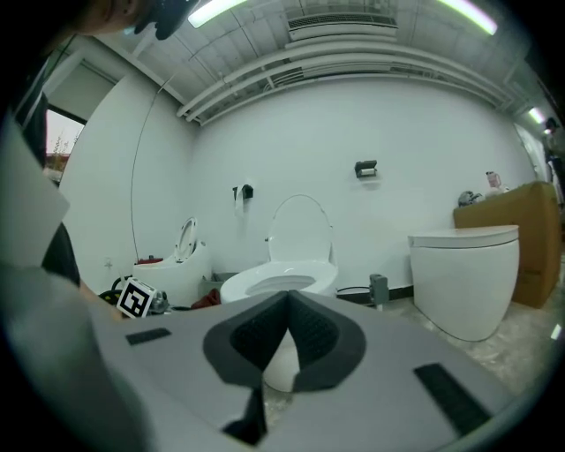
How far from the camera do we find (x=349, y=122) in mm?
1089

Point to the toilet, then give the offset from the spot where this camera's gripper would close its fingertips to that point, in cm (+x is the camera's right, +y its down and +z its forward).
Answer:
(282,283), offset (-0.7, 21.2, 45.3)

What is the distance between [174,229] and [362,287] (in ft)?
7.193

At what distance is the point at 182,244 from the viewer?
42.61 inches

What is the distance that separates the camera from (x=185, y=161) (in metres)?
1.659

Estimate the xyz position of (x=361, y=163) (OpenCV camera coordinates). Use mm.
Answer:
(602, -480, 930)

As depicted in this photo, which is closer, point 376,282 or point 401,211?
point 376,282

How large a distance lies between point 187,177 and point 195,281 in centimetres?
162.3

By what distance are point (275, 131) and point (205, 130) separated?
145.3cm

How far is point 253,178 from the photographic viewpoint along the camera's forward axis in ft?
4.346

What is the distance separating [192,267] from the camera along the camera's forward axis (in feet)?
2.930

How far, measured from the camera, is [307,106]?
1254 mm

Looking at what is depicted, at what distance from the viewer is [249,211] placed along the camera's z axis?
128.9cm

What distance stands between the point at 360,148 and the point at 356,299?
4.284 ft

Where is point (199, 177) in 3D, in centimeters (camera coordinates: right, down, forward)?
(-121.8, -64.5, 162.3)

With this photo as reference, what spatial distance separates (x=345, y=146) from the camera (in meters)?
1.077

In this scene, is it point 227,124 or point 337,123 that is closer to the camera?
point 337,123

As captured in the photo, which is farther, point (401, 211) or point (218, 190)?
point (218, 190)
